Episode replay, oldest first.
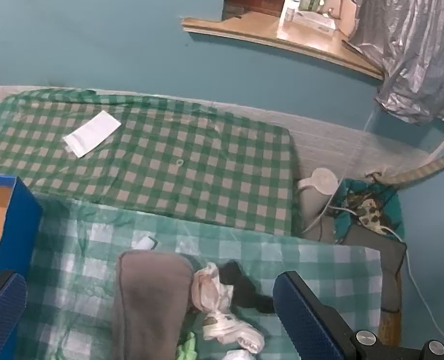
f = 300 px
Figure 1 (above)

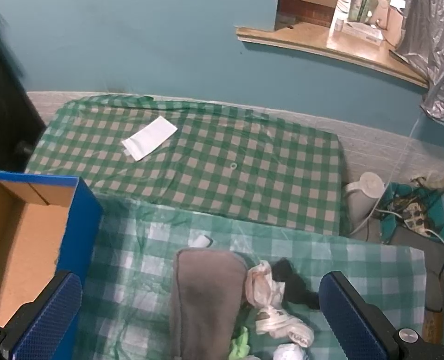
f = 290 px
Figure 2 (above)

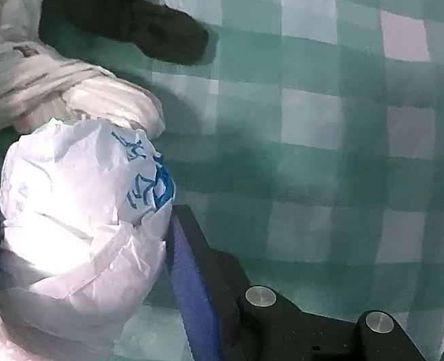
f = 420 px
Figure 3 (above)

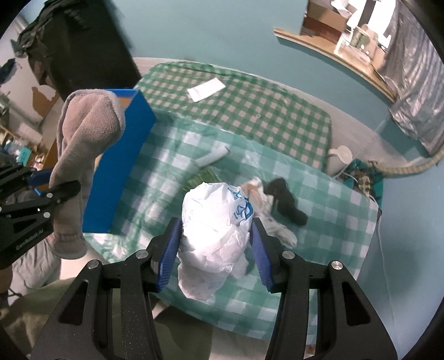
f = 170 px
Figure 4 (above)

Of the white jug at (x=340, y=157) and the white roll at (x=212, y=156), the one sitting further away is the white jug.
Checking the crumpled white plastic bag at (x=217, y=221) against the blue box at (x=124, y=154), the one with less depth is the crumpled white plastic bag.
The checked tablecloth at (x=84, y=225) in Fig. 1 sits 44.2 centimetres from the camera.
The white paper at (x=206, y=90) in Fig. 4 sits 84.1 centimetres from the camera.
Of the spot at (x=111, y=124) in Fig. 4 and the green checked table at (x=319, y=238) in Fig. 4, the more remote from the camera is the green checked table at (x=319, y=238) in Fig. 4.
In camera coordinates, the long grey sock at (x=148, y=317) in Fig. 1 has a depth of 34.9 centimetres.
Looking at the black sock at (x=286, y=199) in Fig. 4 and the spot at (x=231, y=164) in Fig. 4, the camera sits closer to the black sock at (x=286, y=199) in Fig. 4.
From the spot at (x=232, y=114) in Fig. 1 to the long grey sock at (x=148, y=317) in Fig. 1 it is 82.4 centimetres.
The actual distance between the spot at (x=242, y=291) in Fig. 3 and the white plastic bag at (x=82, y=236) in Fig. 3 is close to 4.0 centimetres.
